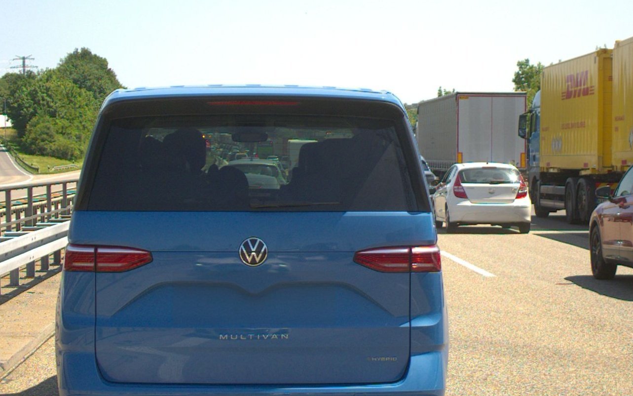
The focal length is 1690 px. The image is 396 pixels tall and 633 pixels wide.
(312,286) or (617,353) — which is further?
(617,353)

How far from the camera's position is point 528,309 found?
1719 cm

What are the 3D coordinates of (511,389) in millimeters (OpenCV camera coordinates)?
(1303, 1271, 11307)

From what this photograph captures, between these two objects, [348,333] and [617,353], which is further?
[617,353]

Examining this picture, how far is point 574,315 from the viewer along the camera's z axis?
54.6 ft

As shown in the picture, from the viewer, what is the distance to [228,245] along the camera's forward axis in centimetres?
771

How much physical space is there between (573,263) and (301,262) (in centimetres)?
1770

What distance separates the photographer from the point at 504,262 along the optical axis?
980 inches

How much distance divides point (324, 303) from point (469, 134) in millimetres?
53702

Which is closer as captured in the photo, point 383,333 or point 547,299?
point 383,333

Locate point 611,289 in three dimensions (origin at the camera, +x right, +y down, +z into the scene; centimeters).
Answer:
(350, 107, 2011)

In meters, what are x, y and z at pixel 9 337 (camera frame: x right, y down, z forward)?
(-2.46, 1.11, 13.51)

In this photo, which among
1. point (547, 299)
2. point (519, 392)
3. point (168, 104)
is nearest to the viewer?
point (168, 104)

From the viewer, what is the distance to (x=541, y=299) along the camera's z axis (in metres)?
18.7

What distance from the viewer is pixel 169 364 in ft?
25.3

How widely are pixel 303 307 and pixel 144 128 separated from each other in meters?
1.11

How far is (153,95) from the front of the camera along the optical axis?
789cm

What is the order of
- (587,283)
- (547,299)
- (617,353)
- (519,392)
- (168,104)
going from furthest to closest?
(587,283), (547,299), (617,353), (519,392), (168,104)

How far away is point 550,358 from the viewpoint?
1307 cm

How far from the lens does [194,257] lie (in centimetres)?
770

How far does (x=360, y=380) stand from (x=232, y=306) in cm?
67

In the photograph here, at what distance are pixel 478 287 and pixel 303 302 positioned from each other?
12.4 m

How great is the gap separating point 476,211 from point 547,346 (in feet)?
69.6
